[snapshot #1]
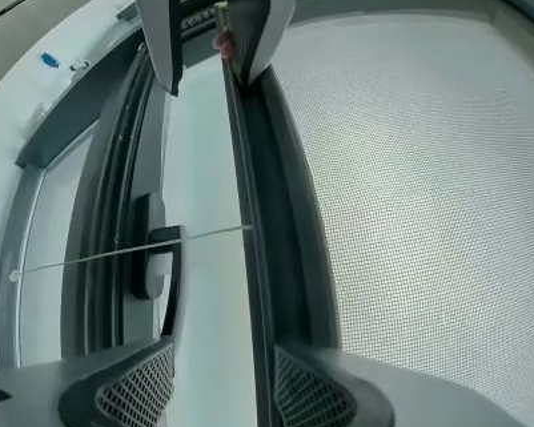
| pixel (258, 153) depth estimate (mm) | 135 |
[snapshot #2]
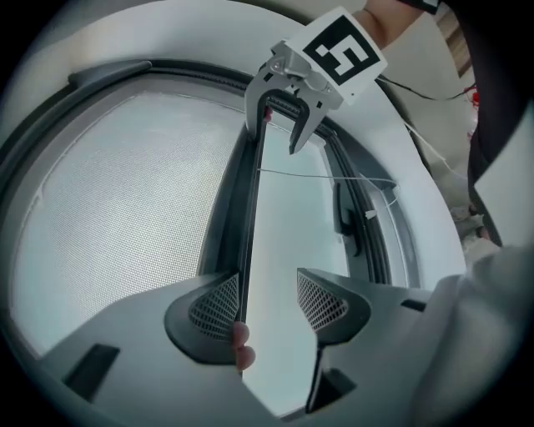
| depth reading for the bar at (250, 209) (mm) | 137 |
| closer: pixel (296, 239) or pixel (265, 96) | pixel (265, 96) |
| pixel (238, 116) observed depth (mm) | 350 |
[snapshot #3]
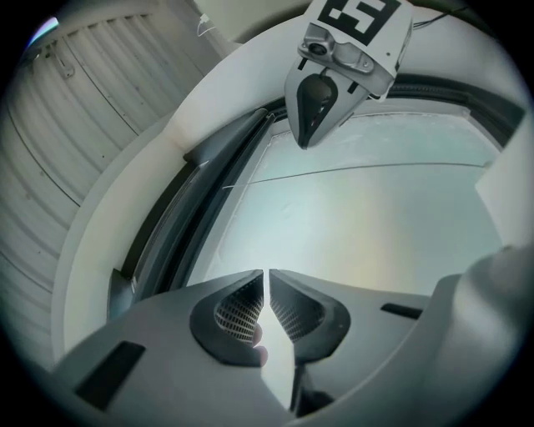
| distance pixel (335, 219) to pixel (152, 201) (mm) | 954 |
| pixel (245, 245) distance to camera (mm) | 224 |
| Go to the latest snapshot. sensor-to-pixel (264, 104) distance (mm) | 425 |
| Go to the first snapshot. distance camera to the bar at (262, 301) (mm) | 106 |
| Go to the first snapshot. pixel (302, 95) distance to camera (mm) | 258 |
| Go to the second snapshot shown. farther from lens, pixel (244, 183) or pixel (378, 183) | pixel (378, 183) |
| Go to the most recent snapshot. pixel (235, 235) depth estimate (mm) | 249 |
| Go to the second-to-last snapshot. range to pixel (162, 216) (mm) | 150 |
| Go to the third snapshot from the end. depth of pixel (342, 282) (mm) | 170 |
